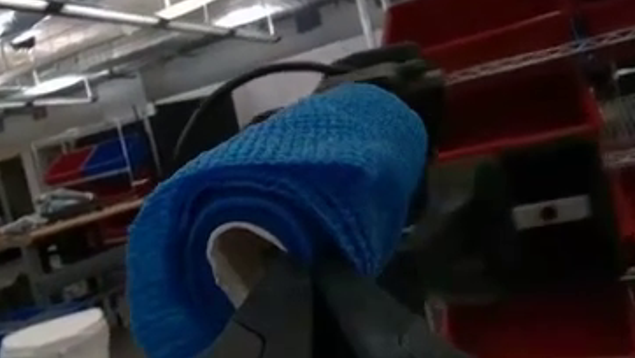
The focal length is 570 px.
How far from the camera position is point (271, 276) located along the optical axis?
0.090m

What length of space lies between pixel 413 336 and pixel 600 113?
178.2 cm

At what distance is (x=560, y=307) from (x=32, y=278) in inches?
107.81

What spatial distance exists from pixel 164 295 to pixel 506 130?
179.2 centimetres

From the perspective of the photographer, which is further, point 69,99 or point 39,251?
point 69,99

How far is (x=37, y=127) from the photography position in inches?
210.00

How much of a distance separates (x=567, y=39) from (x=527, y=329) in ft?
2.901

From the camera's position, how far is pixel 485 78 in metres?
1.741

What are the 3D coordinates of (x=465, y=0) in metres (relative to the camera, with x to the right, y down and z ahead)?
(0.466, -0.568, 1.860)

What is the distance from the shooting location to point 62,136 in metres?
5.304

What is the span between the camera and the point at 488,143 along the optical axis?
1.791 m

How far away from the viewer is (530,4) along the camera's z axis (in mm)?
1773

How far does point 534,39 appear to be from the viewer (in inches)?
65.87

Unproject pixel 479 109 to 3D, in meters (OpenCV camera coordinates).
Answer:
(0.503, -0.218, 1.843)

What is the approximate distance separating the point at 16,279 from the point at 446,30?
9.801 ft

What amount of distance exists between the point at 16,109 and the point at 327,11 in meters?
3.193

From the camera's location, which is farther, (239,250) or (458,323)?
(458,323)

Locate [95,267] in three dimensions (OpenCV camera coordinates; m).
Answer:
(-1.443, 0.576, 3.558)

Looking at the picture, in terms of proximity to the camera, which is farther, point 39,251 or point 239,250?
point 39,251

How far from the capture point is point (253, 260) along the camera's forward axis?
11.1 centimetres

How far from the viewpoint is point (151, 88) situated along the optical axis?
551.8cm

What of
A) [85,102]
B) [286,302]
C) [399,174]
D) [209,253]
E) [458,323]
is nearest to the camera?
[286,302]

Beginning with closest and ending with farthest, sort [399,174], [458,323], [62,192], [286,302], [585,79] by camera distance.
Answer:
[286,302]
[399,174]
[585,79]
[458,323]
[62,192]
